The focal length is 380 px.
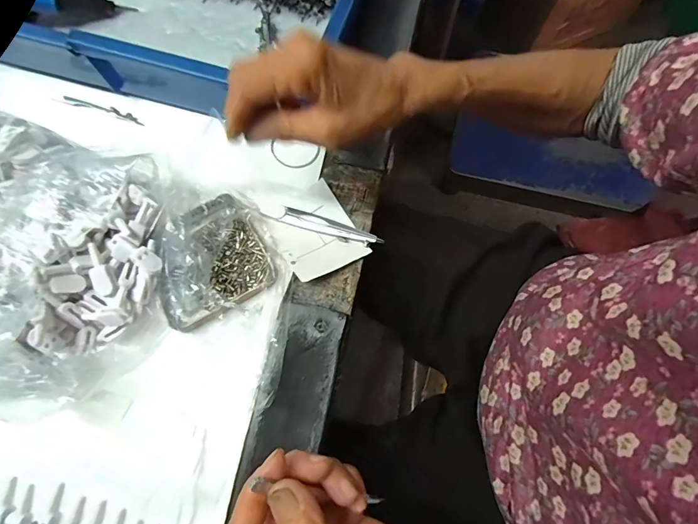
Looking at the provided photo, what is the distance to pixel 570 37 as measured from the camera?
1.249m

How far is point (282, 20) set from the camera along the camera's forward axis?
0.412 m

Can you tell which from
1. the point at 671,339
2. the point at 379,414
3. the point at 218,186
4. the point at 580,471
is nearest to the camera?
the point at 671,339

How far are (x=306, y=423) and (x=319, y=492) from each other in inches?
3.38

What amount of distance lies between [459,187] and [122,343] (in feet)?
3.272

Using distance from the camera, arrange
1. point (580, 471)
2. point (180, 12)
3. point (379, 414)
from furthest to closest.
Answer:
point (379, 414), point (180, 12), point (580, 471)

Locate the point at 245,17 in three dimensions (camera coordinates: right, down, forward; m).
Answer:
(-0.112, -0.265, 0.416)

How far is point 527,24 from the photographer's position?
1.206 metres

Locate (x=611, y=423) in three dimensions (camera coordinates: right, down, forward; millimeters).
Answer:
(143, 88, 209)

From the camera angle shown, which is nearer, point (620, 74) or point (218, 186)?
point (620, 74)

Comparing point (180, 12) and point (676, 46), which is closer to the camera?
point (676, 46)

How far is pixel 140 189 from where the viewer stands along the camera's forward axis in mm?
331

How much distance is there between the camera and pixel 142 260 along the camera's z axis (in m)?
0.303

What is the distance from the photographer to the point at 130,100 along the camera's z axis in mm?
395

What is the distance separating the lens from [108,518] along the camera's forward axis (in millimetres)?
276

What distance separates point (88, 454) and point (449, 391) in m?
0.300

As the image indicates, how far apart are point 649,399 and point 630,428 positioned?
1.9 centimetres

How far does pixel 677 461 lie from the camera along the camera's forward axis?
178 mm

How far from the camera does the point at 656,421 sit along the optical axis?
195 mm

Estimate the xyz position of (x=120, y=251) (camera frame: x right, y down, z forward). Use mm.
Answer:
(-183, -8, 308)

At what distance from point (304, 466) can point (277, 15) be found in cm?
43.2

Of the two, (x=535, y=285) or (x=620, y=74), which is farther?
(x=535, y=285)

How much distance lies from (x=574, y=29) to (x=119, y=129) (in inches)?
55.11
